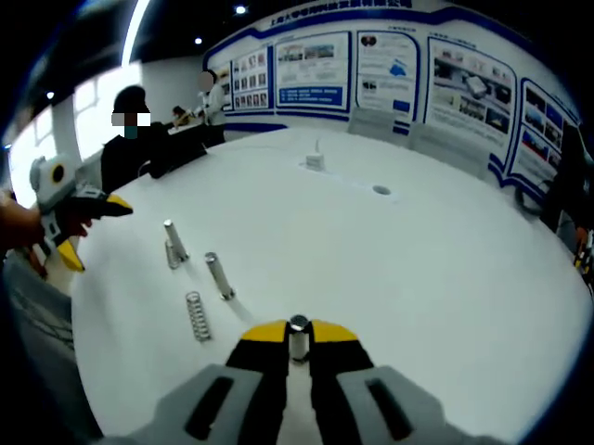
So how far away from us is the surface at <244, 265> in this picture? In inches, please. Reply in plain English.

Its depth is about 8.6 inches.

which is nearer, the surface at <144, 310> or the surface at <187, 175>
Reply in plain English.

It's the surface at <144, 310>.

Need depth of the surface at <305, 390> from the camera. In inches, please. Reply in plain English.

I'd estimate 4.5 inches.

